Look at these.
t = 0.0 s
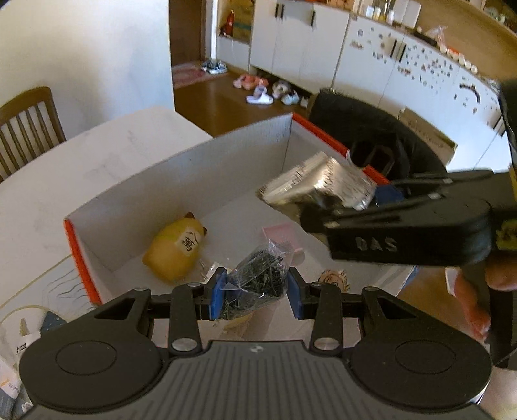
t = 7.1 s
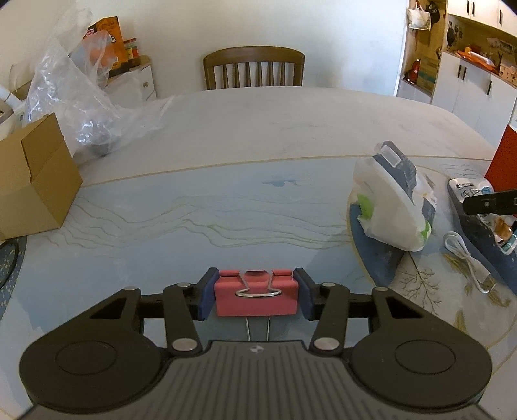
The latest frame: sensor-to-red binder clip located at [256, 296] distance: 12.8 cm
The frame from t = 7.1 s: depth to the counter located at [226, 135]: 32.4 cm
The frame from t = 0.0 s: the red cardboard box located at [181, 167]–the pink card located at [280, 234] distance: 14.6 cm
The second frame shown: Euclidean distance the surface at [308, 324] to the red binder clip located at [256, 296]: 4.8 cm
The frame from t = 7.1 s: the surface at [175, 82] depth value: 98.6 cm
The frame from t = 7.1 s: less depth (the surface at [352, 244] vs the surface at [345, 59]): the surface at [352, 244]
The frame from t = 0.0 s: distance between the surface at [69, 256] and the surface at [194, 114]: 179.8 cm
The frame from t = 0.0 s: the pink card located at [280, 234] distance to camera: 30.0 cm
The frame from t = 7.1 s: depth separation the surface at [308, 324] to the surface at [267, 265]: 3.4 cm
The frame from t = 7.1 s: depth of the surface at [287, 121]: 35.5 cm
